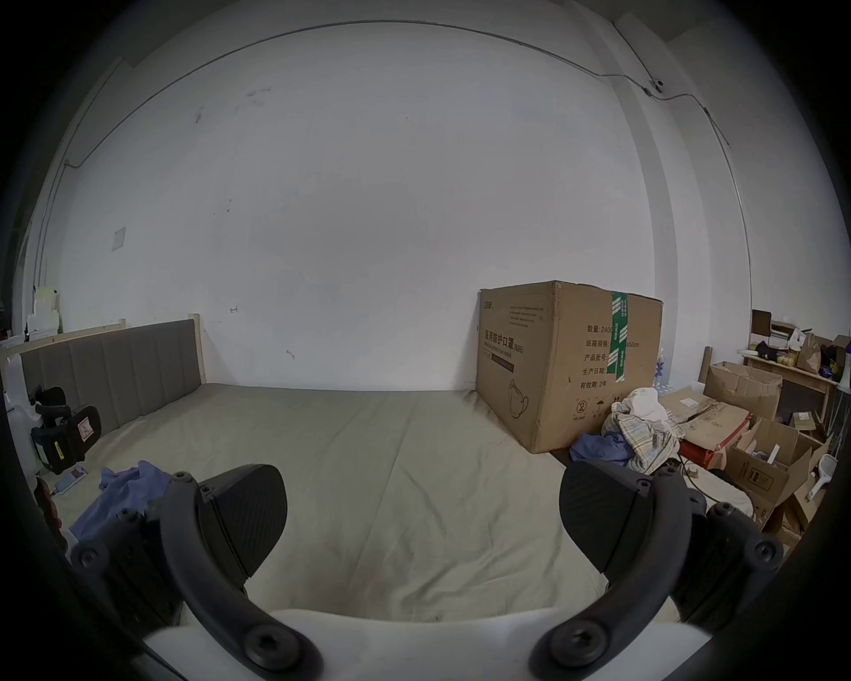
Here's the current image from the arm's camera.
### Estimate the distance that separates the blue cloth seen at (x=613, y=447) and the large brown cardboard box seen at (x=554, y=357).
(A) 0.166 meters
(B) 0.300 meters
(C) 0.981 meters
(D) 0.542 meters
(B)

